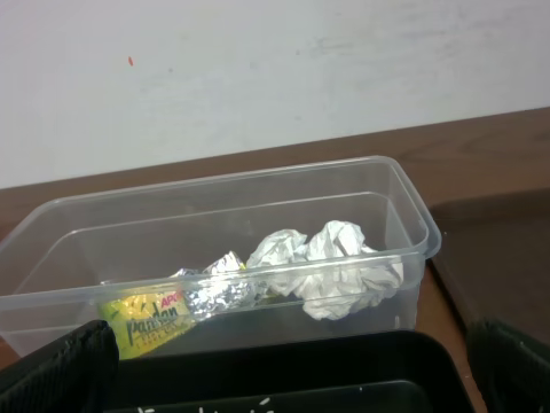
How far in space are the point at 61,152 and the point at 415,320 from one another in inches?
23.68

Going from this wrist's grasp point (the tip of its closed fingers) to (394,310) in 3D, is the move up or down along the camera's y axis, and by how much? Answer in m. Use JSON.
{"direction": "down", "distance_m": 0.036}

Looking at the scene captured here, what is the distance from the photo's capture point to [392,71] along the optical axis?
1.818 feet

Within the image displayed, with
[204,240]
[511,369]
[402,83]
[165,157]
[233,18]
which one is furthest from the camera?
[165,157]

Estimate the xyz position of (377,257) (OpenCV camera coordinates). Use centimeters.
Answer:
(6.0, 3.0, 21.6)

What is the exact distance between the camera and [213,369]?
25.0 centimetres

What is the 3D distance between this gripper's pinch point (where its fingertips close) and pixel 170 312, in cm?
16.2

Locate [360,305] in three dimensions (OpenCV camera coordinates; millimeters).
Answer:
(57, 66, 246)

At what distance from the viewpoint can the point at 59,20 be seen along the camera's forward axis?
521mm

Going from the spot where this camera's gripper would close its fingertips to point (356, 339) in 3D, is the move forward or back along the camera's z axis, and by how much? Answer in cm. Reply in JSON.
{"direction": "forward", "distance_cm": 14.1}

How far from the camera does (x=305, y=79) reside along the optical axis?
1.840ft

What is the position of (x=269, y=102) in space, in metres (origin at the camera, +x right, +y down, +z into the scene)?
(-0.008, -0.161, 0.579)

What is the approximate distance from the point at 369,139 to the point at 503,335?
20.98 inches

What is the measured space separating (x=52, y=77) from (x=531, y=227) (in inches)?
25.67

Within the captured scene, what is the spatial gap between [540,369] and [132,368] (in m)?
0.249

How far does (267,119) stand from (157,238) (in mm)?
305

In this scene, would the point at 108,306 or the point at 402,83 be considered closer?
the point at 108,306

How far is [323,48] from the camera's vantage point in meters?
0.537

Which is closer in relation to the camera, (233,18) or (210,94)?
(233,18)

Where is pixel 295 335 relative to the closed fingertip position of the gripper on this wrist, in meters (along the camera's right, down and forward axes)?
(0.011, 0.055, 0.161)

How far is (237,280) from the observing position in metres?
0.225

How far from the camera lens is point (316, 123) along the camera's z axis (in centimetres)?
59.6

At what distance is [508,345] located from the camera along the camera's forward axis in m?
0.076

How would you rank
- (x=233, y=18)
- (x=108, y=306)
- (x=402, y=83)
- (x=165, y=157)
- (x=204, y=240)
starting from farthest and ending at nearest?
(x=165, y=157), (x=402, y=83), (x=233, y=18), (x=204, y=240), (x=108, y=306)

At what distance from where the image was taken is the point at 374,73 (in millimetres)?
555

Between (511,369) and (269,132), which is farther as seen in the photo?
(269,132)

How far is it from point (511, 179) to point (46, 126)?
673 millimetres
